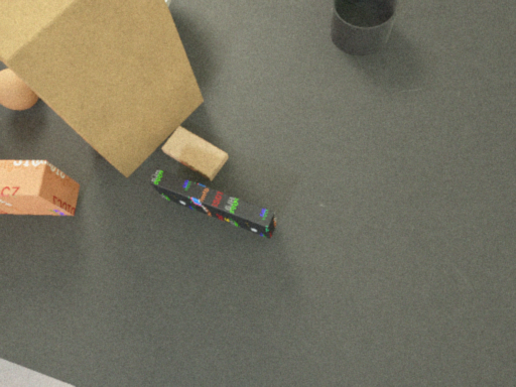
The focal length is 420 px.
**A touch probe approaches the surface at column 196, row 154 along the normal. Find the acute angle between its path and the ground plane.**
~90 degrees.

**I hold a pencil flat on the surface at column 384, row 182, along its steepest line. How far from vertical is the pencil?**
~90 degrees.

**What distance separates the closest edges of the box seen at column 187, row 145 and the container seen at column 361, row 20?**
~0.16 m.

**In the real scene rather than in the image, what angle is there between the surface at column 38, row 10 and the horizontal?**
~0 degrees.

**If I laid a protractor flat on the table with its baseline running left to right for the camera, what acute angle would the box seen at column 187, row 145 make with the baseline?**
~34 degrees.

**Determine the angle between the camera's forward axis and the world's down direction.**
~19 degrees.

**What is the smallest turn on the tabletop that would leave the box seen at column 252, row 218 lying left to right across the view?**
~22 degrees.

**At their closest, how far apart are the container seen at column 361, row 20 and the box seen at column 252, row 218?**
~0.19 m.

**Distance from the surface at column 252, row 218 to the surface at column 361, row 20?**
~0.24 m.

